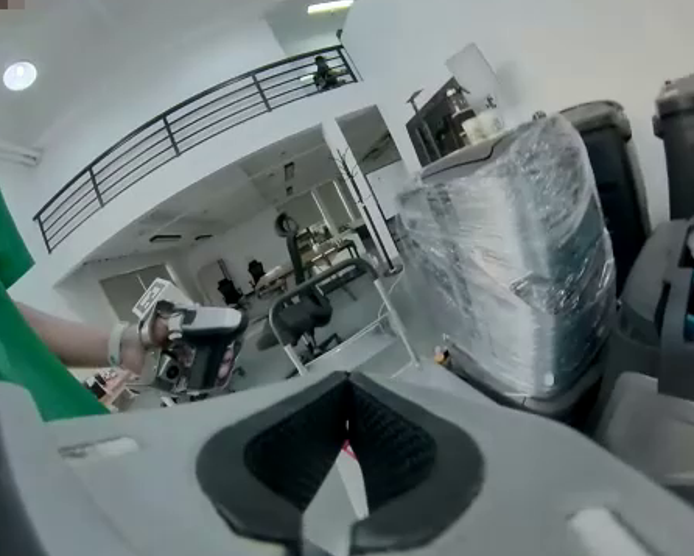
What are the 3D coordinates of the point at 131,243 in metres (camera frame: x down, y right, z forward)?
(-0.584, -4.209, 3.644)

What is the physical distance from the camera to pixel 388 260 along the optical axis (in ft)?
10.836

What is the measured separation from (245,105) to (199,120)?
2.367 feet

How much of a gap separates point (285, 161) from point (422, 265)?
4.025m

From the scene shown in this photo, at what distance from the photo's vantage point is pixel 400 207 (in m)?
0.930

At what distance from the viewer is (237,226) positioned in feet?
17.896

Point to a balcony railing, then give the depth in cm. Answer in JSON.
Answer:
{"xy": [184, 133], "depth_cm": 271.5}

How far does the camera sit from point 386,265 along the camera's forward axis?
3396 mm

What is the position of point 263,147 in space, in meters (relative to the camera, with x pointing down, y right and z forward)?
(-1.827, -1.185, 2.937)

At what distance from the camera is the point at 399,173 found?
3.668 metres

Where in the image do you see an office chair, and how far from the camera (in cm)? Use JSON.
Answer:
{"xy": [310, 313], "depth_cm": 157.9}

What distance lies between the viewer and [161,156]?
2.695 metres

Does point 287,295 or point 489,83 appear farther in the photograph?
point 489,83

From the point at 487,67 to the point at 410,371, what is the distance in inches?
81.58

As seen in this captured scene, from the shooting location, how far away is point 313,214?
6.207 m

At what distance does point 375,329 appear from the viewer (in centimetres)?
107.8

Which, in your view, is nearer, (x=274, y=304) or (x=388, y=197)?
(x=274, y=304)

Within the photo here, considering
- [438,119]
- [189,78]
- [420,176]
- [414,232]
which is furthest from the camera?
[189,78]

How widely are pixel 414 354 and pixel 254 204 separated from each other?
221.26 inches
